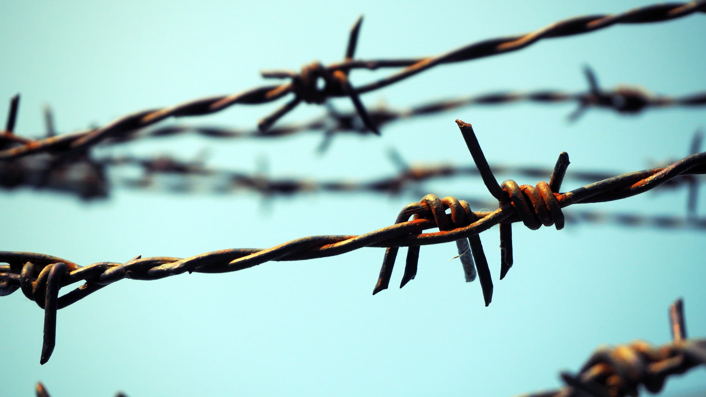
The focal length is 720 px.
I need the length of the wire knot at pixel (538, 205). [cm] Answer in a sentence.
A ruler laid along the wire knot at pixel (538, 205) would read about 1.7 centimetres.

